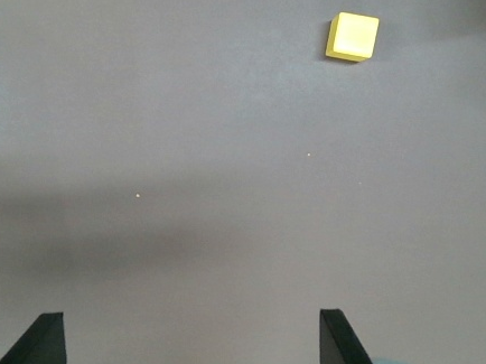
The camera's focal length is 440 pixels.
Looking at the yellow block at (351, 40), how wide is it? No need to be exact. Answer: 55 millimetres
